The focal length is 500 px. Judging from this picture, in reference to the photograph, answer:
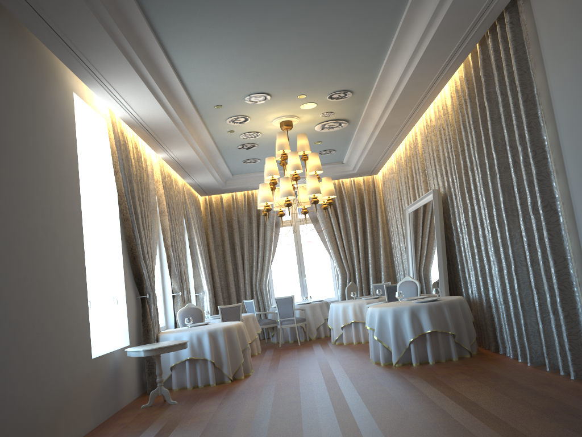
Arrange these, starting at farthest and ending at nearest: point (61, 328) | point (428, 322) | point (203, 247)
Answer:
point (203, 247), point (428, 322), point (61, 328)

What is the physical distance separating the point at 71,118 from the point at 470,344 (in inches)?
247

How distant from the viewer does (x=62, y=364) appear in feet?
16.9

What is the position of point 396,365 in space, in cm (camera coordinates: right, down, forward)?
(151, 210, 721)

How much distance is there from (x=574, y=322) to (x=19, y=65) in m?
6.25

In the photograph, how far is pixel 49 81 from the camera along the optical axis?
18.7 feet

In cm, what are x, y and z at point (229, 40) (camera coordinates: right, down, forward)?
(-74, -215, 607)

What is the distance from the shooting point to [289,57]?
6.74m

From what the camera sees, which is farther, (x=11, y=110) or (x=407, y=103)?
(x=407, y=103)

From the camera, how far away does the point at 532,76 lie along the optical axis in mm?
5598

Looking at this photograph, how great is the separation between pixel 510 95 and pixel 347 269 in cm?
827

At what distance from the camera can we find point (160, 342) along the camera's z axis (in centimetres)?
713

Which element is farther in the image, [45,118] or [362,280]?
[362,280]

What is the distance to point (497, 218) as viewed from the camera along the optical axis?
6.64m

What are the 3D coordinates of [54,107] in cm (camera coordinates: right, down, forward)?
(-269, -126, 573)

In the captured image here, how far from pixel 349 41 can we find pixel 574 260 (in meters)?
3.72

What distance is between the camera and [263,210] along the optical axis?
917 centimetres

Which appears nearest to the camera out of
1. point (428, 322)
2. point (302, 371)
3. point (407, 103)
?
point (428, 322)

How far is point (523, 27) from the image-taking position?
5531mm

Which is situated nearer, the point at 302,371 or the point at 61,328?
the point at 61,328

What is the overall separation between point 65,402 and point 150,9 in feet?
13.5

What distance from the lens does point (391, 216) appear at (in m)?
13.2

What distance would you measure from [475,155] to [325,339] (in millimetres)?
5915
